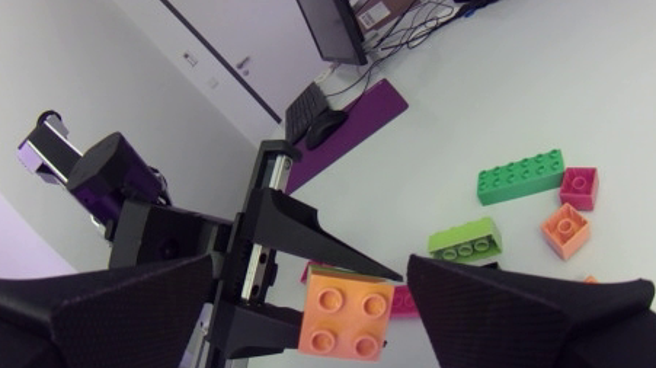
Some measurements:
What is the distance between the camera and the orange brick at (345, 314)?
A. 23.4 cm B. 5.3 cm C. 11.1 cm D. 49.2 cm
C.
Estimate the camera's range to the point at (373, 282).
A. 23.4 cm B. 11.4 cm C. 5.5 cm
B.
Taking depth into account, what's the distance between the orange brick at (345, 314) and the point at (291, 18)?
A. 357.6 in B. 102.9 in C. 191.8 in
B.
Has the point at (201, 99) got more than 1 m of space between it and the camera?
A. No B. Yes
B.
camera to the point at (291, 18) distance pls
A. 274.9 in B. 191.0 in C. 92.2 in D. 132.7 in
C.
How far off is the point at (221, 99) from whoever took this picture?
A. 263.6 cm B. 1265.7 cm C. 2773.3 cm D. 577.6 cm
A.
